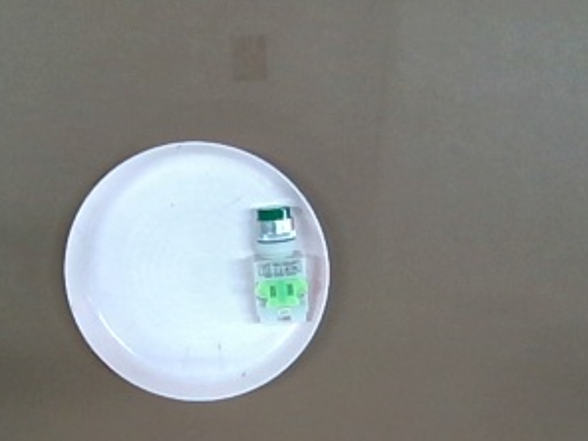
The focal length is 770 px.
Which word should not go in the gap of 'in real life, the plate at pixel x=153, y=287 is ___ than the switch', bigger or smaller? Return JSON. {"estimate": "smaller"}
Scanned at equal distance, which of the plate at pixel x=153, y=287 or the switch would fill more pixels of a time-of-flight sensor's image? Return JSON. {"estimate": "the plate"}
